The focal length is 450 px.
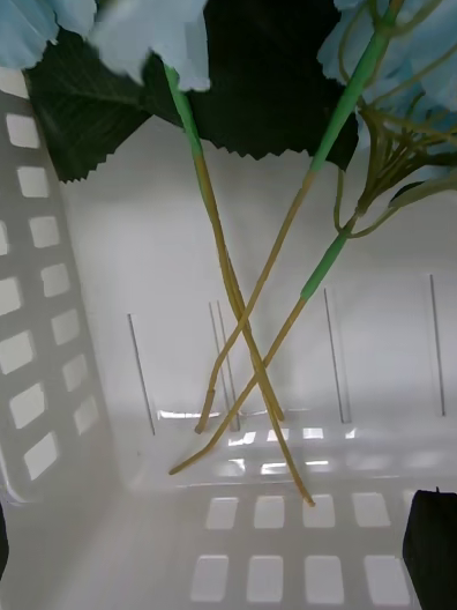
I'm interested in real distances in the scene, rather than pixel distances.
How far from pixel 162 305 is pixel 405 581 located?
16.7 cm

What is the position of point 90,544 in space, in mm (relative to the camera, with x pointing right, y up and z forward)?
(-71, -123, 234)

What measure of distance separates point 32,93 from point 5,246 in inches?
3.05

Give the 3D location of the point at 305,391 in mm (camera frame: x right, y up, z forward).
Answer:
(41, -46, 246)

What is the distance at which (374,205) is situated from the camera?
213mm

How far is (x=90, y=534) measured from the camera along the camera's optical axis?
238mm

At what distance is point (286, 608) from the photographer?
19.1cm

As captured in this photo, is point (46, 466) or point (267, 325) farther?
point (267, 325)

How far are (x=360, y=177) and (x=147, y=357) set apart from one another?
148 millimetres

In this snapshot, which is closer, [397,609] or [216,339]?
[397,609]

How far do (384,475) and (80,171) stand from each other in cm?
22.2

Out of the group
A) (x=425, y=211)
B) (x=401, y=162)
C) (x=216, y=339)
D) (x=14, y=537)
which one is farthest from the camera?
(x=216, y=339)

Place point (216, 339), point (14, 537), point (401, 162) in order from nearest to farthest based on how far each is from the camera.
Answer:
point (401, 162)
point (14, 537)
point (216, 339)

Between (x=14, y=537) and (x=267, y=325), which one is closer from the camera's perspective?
(x=14, y=537)

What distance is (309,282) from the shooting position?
227 mm

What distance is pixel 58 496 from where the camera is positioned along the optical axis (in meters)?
0.217

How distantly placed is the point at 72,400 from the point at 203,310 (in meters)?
0.083

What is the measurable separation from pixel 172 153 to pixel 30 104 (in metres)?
0.076

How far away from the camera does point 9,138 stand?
0.669ft

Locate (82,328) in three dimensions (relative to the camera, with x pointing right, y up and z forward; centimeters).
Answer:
(-8.1, -1.3, 24.9)

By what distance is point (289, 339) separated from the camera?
0.791 ft

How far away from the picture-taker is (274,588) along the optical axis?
201 mm

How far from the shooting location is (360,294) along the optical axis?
230mm
